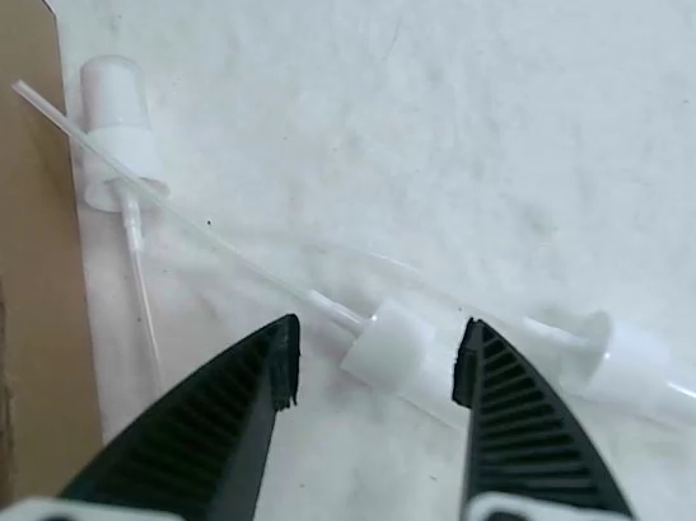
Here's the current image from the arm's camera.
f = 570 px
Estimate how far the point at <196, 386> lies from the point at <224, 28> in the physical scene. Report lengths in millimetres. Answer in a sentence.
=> The segment joining the point at <224, 28> and the point at <196, 386> has a length of 136 mm.
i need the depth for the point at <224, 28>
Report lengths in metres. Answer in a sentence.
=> The point at <224, 28> appears at a camera distance of 0.197 m.
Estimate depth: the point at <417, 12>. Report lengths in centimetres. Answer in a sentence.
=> Measured from the camera, the point at <417, 12> is 19.7 cm away.
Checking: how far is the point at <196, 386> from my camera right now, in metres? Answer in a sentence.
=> The z-distance from the camera to the point at <196, 386> is 0.109 m.
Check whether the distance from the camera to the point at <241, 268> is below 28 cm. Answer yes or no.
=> Yes.
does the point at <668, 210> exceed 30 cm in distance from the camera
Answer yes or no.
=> No.
